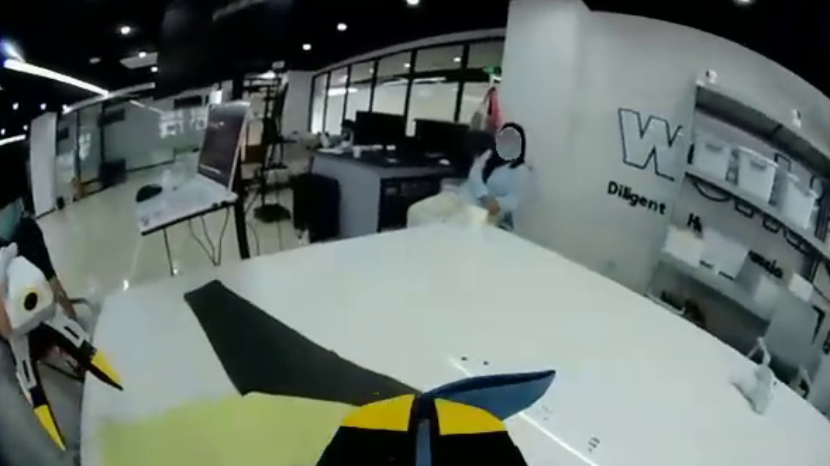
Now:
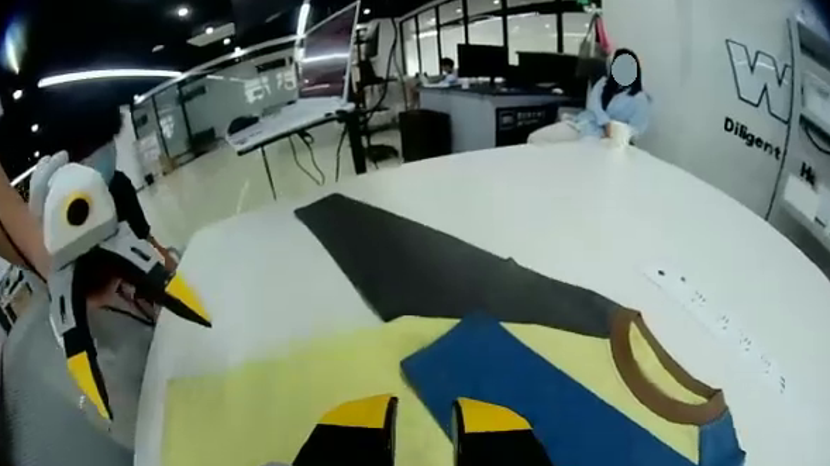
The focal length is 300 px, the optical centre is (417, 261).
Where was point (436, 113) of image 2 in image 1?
[327, 179]
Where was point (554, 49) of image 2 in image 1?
[450, 118]
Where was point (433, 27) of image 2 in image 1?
[343, 85]
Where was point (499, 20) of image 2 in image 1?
[405, 84]
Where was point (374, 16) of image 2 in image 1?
[289, 68]
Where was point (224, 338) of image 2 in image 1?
[132, 399]
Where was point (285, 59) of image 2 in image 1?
[201, 97]
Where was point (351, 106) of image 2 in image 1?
[234, 196]
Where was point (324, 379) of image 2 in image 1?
[204, 431]
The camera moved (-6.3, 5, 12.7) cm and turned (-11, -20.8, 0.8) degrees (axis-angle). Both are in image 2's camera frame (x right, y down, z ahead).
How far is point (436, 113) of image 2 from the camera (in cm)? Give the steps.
Same point in image 1: (327, 179)
Lens distortion: too large to triangulate
Estimated depth ≈ 237.4 cm
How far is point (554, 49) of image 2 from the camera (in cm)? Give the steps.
Same point in image 1: (450, 118)
Lens distortion: too large to triangulate
Estimated depth ≈ 270.4 cm
